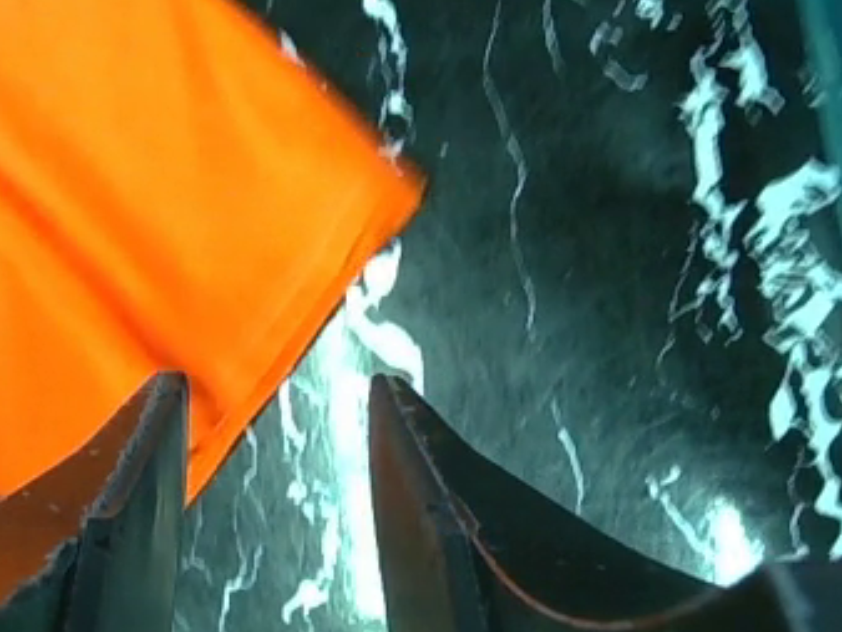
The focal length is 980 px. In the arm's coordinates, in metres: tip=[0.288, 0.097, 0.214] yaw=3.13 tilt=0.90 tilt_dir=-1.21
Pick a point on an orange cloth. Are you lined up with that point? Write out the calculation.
Orange cloth: at (63, 180)
Spot straight below the gripper: (529, 294)
Offset right in the picture ≈ -0.180 m
Offset up in the picture ≈ 0.042 m
Picture right, in the arm's axes = (cos(yaw), sin(yaw)) = (cos(3.13), sin(3.13)) = (-1.000, 0.012)
Picture up, in the arm's axes = (-sin(yaw), cos(yaw)) = (-0.012, -1.000)
Move = offset right * picture right + offset up * picture up = -0.180 * (-1.000, 0.012) + 0.042 * (-0.012, -1.000) = (0.179, -0.044) m
Goal = tip + move = (0.288, 0.097) + (0.179, -0.044) = (0.467, 0.053) m
Length of the move = sqrt(0.179^2 + (-0.044)^2) = 0.184 m
Lined up (within 0.02 m)? 0.184 >= 0.02, so no
